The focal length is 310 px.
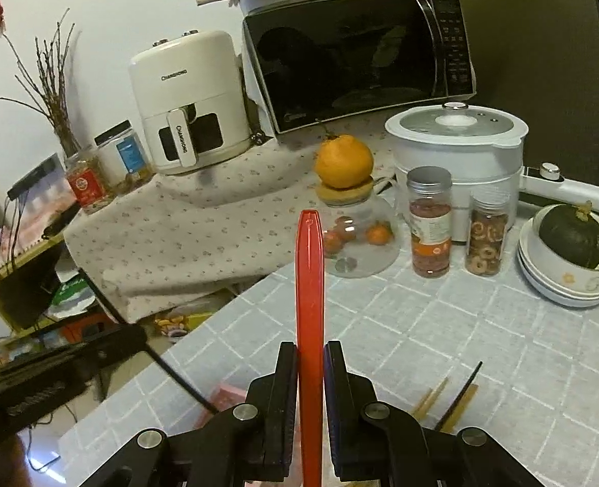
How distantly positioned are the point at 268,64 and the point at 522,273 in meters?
0.53

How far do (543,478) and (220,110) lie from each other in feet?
2.47

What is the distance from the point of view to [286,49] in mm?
482

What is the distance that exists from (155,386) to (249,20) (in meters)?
0.60

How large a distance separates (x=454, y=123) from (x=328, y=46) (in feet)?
0.86

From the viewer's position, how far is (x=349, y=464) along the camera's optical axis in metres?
0.06

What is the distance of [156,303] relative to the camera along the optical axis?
2.343 feet

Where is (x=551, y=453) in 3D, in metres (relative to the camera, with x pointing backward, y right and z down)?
(-0.174, 0.242, 0.196)

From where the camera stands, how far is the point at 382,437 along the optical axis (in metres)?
0.07

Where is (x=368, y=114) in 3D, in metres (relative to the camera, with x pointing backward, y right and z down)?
(-0.611, 0.140, -0.274)

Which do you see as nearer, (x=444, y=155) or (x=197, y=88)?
(x=444, y=155)

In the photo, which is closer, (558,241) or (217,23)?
(558,241)

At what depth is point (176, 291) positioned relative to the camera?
0.71 metres

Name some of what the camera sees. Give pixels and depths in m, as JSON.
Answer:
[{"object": "red spoon", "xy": [310, 346], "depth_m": 0.109}]

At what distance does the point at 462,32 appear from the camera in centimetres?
48.5

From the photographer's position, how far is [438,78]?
540 mm

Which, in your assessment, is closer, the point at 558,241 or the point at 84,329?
the point at 558,241

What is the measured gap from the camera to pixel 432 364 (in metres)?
0.31
